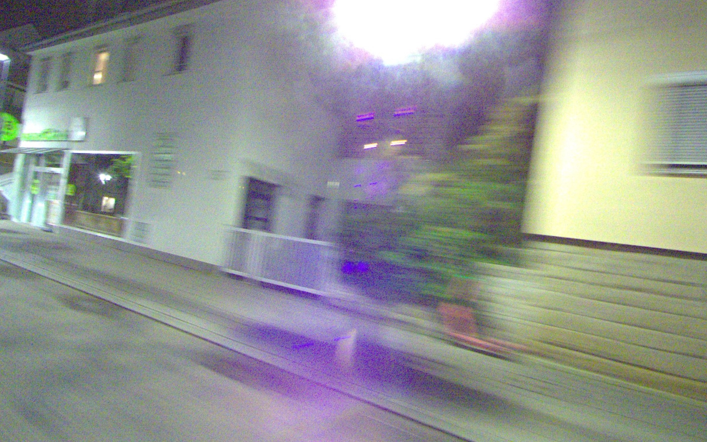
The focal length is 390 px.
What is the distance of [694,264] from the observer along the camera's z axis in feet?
16.7

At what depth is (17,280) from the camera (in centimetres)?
658

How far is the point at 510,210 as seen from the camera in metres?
7.19

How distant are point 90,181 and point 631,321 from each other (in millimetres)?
21669

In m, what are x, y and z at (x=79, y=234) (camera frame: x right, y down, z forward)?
(-9.41, 0.45, 13.37)

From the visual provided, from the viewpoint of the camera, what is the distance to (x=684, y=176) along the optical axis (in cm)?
521

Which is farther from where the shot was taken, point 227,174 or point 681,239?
point 227,174

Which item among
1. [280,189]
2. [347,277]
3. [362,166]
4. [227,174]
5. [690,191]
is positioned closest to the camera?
[690,191]

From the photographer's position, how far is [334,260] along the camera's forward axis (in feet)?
26.2

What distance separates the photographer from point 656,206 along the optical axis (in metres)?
5.33

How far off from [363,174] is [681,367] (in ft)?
31.7

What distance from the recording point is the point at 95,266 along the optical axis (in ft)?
28.7

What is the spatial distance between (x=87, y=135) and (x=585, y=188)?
1526 cm

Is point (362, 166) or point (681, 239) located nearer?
point (681, 239)

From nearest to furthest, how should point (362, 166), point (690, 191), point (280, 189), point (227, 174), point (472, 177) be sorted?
point (690, 191) → point (472, 177) → point (227, 174) → point (280, 189) → point (362, 166)

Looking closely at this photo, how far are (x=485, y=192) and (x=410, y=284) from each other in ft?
6.70

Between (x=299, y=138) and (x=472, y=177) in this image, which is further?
(x=299, y=138)

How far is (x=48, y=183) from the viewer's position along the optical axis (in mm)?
16377

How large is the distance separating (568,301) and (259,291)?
5.84 meters

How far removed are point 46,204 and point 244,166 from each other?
38.7 ft

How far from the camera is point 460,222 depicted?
21.8 feet

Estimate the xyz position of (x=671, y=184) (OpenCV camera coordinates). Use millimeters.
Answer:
(4246, -468, 5267)

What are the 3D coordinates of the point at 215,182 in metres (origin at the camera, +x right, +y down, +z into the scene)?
(-3.58, -0.96, 10.17)
